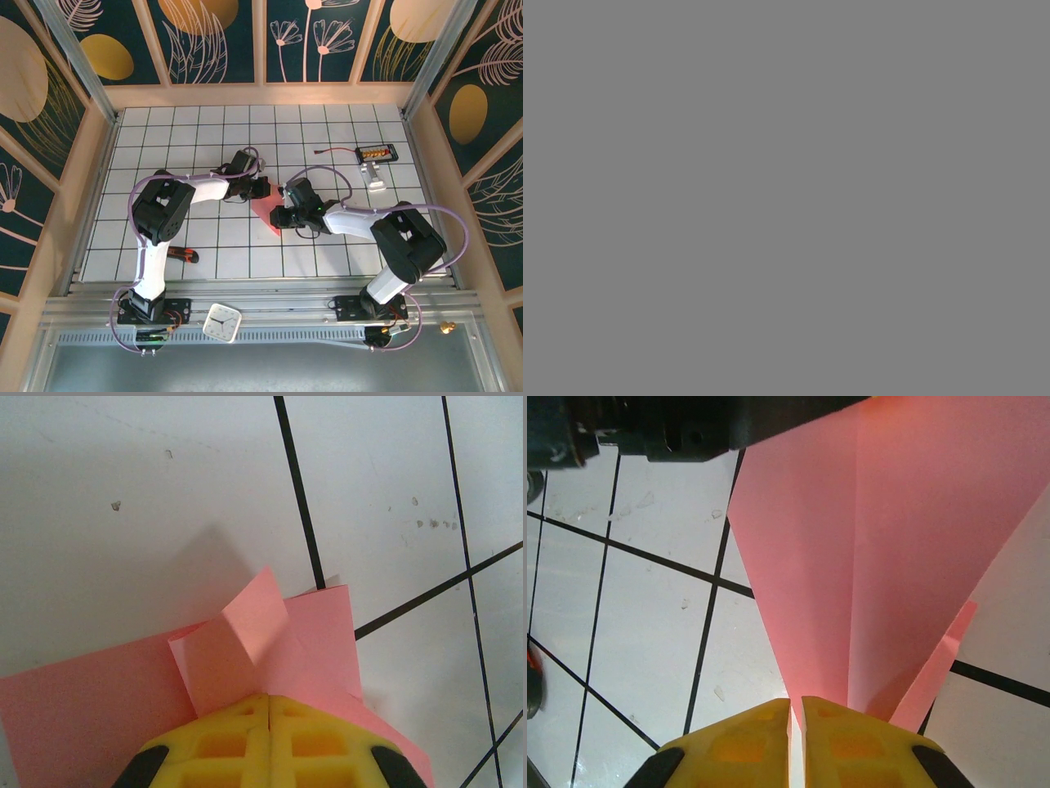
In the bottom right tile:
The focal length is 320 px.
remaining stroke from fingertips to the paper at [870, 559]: 3.8 centimeters
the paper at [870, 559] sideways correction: Right: 2.6 centimeters
